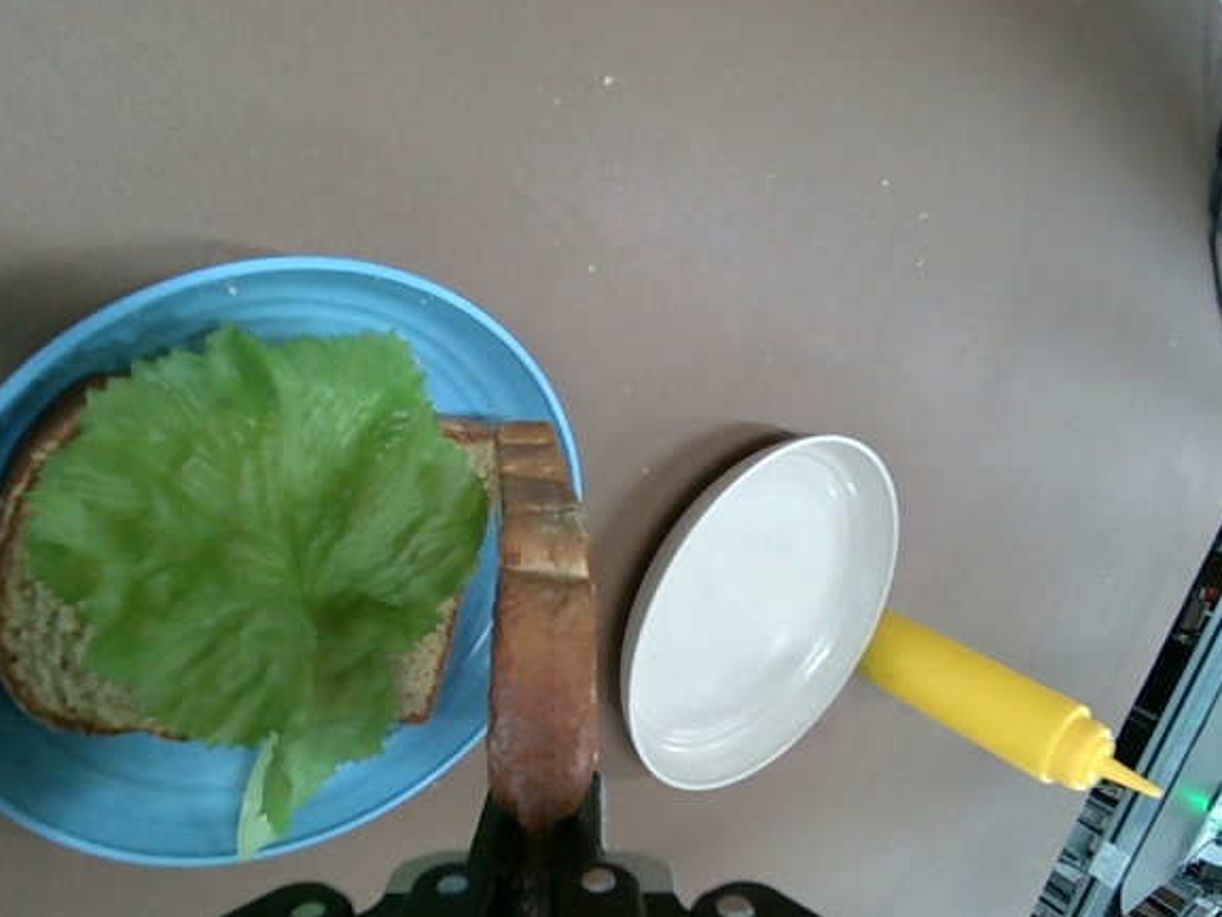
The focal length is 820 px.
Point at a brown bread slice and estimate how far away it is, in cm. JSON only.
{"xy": [37, 627], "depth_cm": 21.7}
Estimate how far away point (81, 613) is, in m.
0.219
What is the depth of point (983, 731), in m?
0.473
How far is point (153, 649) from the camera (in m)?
0.216
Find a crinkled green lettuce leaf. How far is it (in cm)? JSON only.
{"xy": [253, 524], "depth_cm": 22.3}
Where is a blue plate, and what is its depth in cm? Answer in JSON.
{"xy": [145, 786], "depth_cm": 26.0}
